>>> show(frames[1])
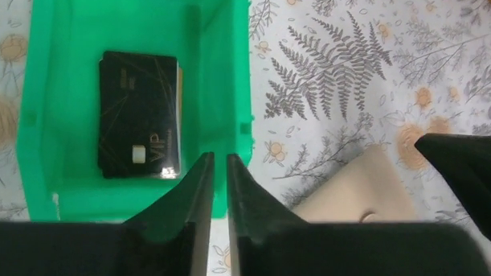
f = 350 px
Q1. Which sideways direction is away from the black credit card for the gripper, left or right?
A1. right

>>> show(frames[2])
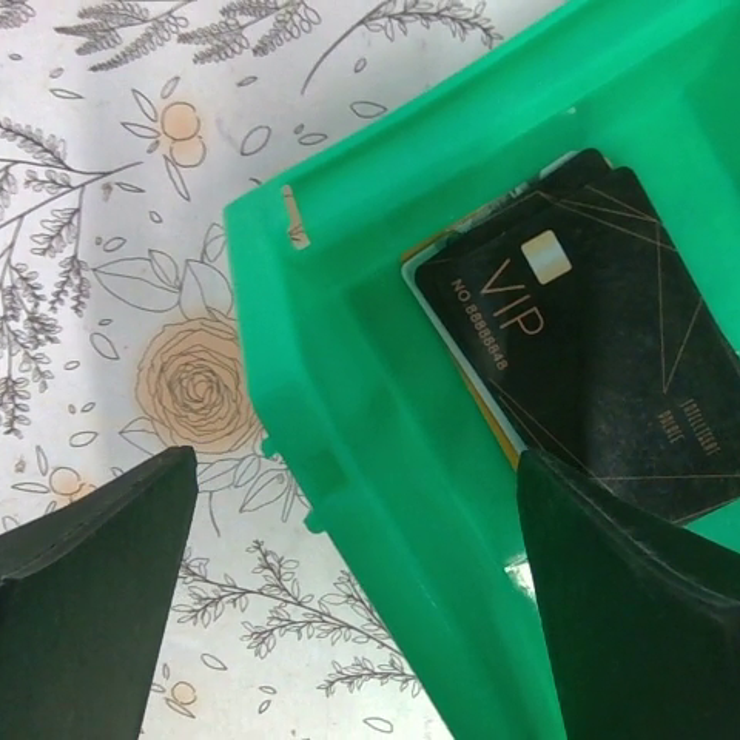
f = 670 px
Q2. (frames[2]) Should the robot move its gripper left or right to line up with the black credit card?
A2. right

